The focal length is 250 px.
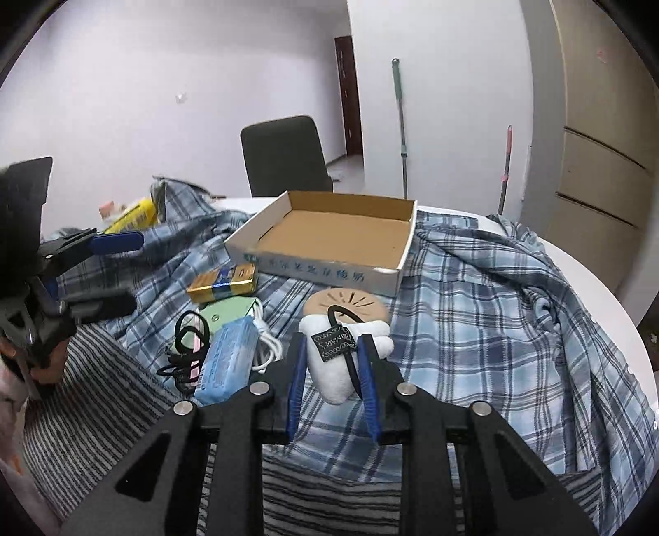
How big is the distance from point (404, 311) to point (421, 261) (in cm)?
9.8

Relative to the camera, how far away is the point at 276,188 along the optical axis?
46.17 inches

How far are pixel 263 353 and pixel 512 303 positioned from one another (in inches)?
10.99

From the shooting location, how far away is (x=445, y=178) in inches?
48.18

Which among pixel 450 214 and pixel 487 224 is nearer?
pixel 487 224

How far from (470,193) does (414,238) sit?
1.128m

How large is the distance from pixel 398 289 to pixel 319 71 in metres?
3.820

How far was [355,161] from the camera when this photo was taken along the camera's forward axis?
12.191ft

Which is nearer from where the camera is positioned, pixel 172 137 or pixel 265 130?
pixel 265 130

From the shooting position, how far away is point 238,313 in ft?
0.860

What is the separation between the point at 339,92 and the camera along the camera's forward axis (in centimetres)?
335.5

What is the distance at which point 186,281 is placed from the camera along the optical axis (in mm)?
329

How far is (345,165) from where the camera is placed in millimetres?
3563

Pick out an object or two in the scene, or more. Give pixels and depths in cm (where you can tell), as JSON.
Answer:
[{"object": "white table", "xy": [597, 297]}, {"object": "white plush toy", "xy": [341, 365], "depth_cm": 11.4}, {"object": "plaid shirt", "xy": [474, 297], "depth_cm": 26.2}, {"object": "cardboard box", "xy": [325, 243], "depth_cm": 37.7}]

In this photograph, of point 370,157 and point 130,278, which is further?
point 370,157

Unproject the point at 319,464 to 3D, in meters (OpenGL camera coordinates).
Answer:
(-0.006, -0.132, -0.140)

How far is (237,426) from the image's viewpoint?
0.198 feet

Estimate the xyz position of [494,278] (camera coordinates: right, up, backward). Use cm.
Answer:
(21.8, -0.4, -28.2)
